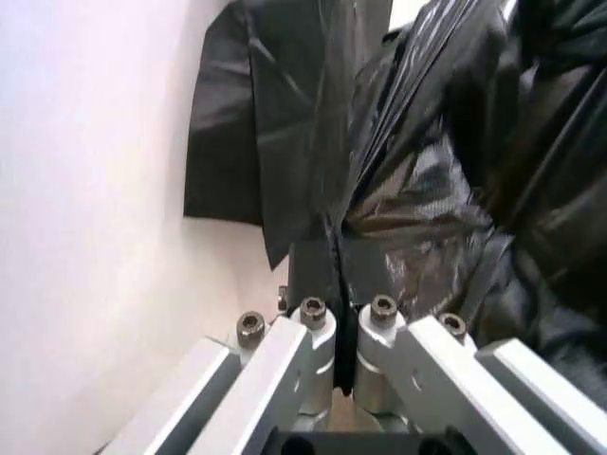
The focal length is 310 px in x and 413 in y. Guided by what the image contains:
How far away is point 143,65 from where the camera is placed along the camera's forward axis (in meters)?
0.245

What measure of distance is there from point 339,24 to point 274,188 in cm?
15.2

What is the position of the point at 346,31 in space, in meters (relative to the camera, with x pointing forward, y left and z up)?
(0.350, -0.051, 0.171)

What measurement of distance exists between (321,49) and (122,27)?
0.183 meters

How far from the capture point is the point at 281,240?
1.138 feet

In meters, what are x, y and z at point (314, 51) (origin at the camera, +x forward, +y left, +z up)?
(0.314, -0.012, 0.138)

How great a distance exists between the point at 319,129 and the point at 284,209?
8.1cm

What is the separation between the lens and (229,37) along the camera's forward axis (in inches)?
11.83

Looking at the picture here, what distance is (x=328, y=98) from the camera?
349 mm

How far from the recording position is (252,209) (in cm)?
33.6

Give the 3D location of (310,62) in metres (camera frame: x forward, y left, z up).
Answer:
(0.314, -0.009, 0.130)

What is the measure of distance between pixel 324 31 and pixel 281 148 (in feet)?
0.333

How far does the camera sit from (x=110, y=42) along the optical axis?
0.218 m

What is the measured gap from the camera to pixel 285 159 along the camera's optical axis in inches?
12.84

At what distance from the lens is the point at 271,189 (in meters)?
0.322

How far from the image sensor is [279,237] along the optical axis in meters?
0.345
